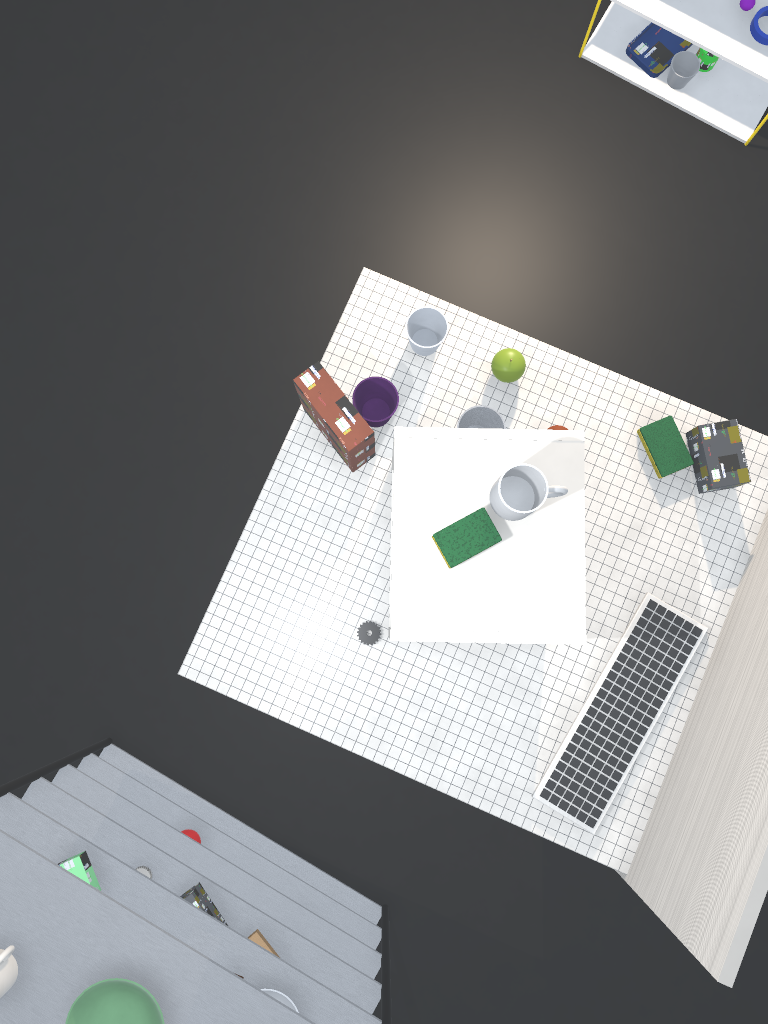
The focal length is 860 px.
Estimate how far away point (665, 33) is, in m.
2.610
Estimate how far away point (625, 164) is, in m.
2.575
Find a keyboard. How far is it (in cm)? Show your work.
Location: (620, 713)
Opposite edges: (563, 815), (678, 610)
Apparent span = √((678 − 563)² + (815 − 610)²) = 235 px
True span ≈ 43.1 cm
Depth = focal length × true span / apparent span = 860 × 43.1 / 235 = 157.7 cm
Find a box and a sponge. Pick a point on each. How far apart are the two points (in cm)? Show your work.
Box: pixel (718, 456), depth ≈ 157.8 cm
Sponge: pixel (665, 447), depth ≈ 162.6 cm
Gap across the image ≈ 8.4 cm
Depth gap = 162.6 − 157.8 = 4.8 cm
Total distance = √(gap across the image² + depth gap²) = √(8.4² + 4.8²) = 9.7 cm
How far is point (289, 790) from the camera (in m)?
2.354
